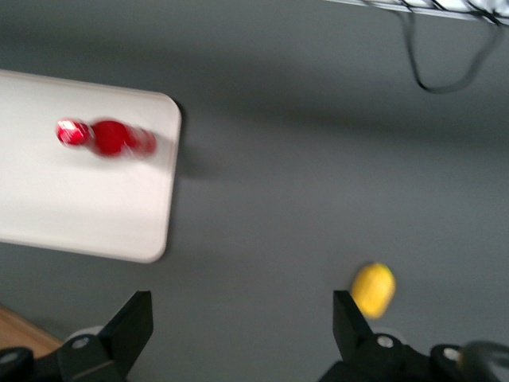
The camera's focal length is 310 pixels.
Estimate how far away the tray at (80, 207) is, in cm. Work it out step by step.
Physical span ≈ 26.9 cm
Edges: (70, 250), (93, 84)
Span in the image = sqrt((93 - 70)^2 + (250 - 84)^2) = 168 px
Distance from the camera = focal length * physical span / span in the image = 310 * 26.9 / 168 = 49.6 cm
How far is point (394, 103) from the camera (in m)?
0.483
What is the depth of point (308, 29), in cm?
47.4
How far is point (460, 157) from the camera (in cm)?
49.0
